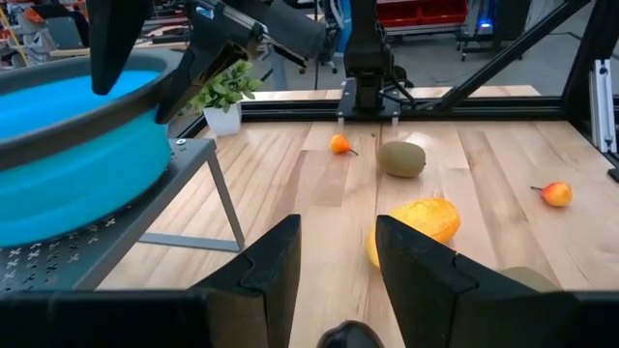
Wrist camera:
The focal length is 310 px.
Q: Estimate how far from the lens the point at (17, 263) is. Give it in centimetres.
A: I'd say 19 cm.
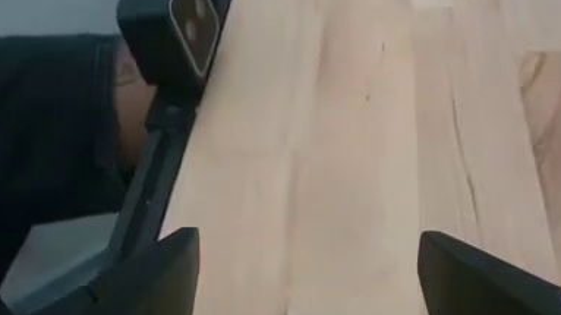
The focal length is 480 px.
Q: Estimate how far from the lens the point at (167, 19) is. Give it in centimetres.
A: I'd say 20 cm.
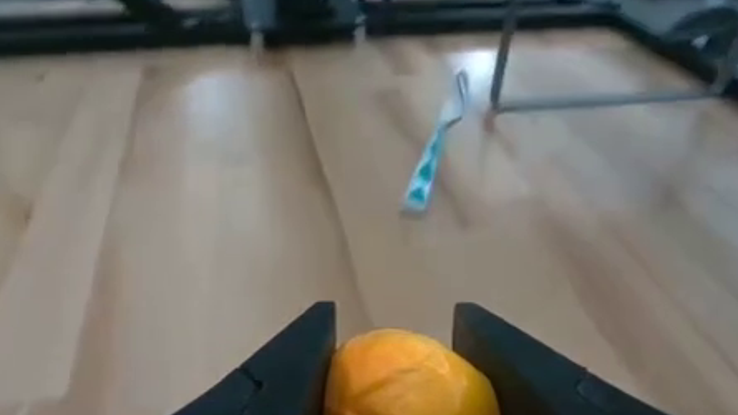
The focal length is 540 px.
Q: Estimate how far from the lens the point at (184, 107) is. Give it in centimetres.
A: I'd say 44 cm.
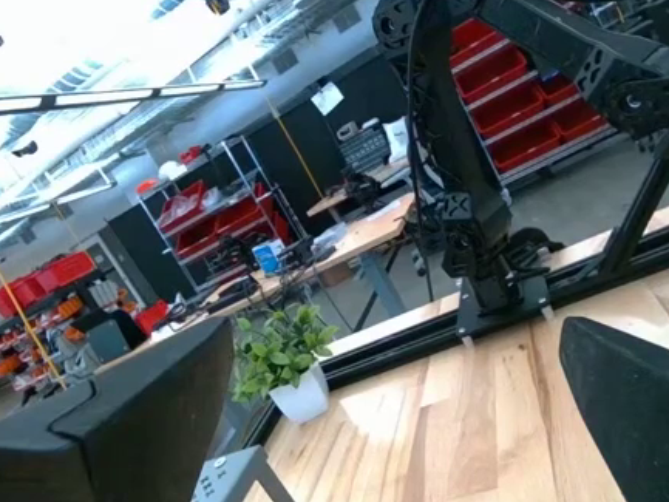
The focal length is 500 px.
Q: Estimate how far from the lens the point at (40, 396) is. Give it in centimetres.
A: I'd say 309 cm.
